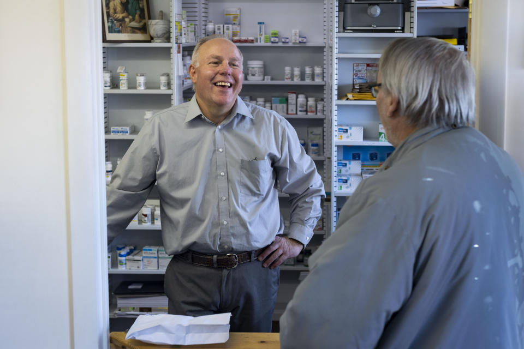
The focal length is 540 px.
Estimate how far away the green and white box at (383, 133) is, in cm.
399.8
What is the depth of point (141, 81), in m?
4.121
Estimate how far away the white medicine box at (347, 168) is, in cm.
407.4
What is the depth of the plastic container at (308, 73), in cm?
501.6
